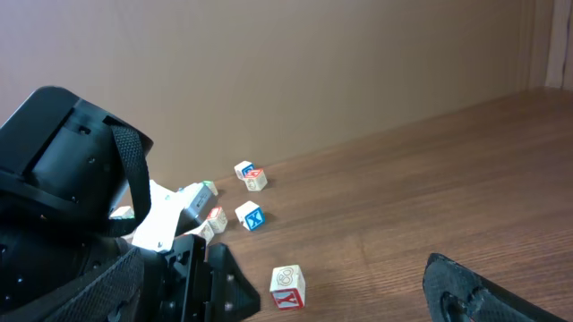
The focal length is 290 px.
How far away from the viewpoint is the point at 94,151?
0.156 m

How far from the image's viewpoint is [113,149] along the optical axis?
0.164 metres

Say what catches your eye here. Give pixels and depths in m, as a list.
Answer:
- tower (288, 287): 0.283 m

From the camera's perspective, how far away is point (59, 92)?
15.4 cm

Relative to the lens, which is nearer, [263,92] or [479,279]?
[479,279]

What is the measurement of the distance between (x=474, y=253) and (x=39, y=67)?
0.752 m

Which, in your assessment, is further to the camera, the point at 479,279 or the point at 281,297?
the point at 281,297

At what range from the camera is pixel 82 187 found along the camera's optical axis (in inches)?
5.99

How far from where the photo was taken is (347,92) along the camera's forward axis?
59.2 cm

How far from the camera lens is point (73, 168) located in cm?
14.9

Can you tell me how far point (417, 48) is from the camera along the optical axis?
1.847 ft

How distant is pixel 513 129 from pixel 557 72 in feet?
0.713

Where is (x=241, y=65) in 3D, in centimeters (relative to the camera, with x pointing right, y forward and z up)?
(-8.2, 55.9, 18.2)

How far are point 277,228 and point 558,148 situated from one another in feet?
1.347

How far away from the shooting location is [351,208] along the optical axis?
41.8 centimetres

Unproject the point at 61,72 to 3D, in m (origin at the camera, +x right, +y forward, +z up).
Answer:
(-0.425, 0.549, 0.167)

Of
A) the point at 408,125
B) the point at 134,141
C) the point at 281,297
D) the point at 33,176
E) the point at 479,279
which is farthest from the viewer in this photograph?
the point at 408,125

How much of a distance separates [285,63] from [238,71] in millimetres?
92
